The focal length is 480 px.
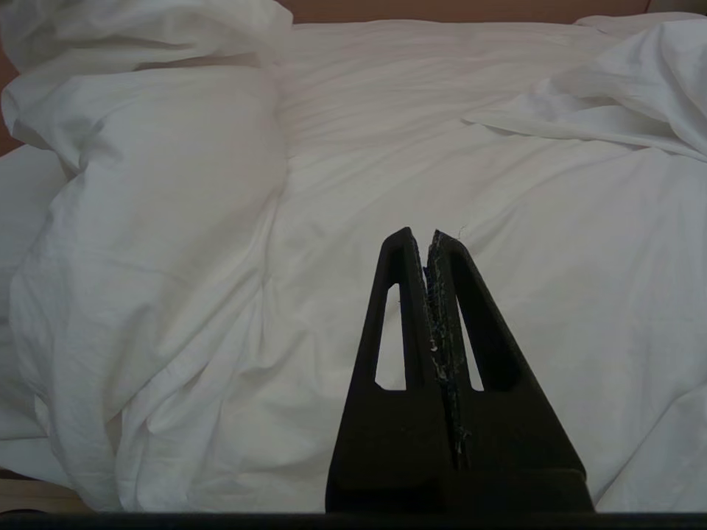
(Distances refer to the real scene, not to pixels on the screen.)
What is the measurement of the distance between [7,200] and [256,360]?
0.29 m

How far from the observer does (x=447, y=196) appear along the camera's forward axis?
0.42 m

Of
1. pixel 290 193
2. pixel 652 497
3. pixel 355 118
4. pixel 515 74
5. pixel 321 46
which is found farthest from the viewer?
pixel 321 46

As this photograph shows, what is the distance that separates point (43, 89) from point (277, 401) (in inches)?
12.88

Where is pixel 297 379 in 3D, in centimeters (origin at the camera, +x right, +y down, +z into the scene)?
(-4.2, 8.8, 37.0)

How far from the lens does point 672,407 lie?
338 mm

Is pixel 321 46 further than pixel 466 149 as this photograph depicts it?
Yes

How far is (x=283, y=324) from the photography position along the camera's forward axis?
38.3 centimetres

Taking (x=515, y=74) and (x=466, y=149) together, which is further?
(x=515, y=74)

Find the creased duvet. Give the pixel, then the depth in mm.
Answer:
(580, 242), 382 mm

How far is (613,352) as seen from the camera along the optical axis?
35.8cm

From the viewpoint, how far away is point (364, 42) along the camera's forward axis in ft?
4.27

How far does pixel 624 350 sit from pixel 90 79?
0.49m

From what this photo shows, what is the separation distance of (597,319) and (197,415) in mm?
321

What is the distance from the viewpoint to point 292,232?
412 millimetres

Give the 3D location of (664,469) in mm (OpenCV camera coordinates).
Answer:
(234, 154, 335)

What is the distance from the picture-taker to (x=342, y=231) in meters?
0.41

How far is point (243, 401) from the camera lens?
0.36 meters
